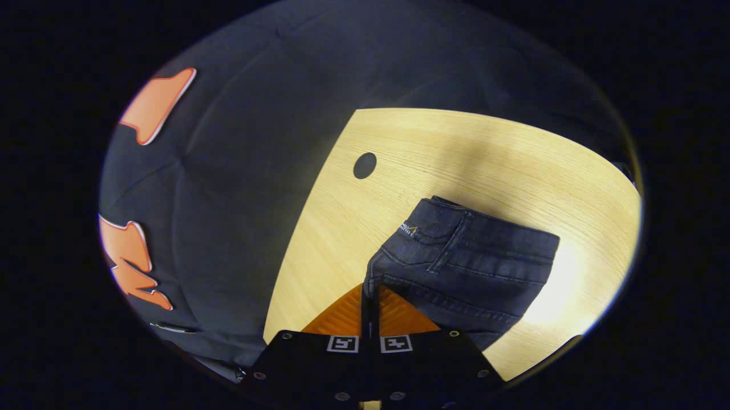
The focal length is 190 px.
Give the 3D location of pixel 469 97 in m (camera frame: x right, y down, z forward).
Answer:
(0.298, -0.368, 0.363)

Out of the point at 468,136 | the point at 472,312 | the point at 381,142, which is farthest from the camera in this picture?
the point at 381,142

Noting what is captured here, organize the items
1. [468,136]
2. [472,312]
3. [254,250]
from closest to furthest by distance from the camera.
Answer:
[472,312] < [468,136] < [254,250]

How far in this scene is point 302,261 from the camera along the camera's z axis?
40.1cm

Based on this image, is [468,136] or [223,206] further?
[223,206]

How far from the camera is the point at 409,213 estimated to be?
242 mm

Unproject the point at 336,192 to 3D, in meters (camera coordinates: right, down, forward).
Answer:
(-0.060, -0.040, 0.366)

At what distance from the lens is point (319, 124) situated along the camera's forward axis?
349 millimetres

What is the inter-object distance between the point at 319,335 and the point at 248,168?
0.343m

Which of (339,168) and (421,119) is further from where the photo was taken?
(339,168)

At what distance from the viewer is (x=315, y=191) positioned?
424mm

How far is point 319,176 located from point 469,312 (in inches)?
16.34

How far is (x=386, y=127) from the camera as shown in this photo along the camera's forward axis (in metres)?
0.315

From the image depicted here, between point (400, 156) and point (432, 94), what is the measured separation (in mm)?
303

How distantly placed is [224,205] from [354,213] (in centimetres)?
26.7

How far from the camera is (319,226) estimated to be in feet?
1.249

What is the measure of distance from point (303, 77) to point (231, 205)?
32.8 cm

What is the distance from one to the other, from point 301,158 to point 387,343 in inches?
15.58

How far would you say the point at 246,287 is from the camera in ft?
1.422

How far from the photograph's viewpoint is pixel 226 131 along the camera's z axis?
0.218 m

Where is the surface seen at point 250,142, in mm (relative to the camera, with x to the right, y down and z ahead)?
(-212, -141, 266)

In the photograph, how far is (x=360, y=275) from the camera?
0.271m

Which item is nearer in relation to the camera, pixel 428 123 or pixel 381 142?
pixel 428 123
